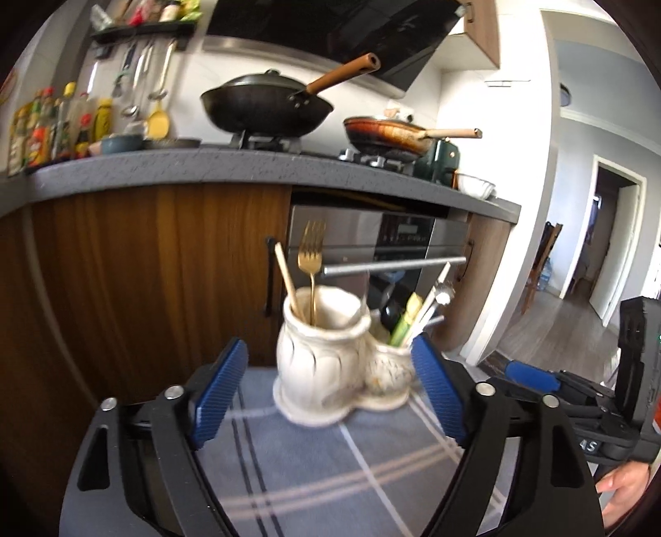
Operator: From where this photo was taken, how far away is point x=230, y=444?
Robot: 22.4 cm.
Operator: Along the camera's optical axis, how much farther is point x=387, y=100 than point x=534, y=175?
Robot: 20.6 cm.
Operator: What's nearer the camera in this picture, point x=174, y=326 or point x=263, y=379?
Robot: Point x=263, y=379.
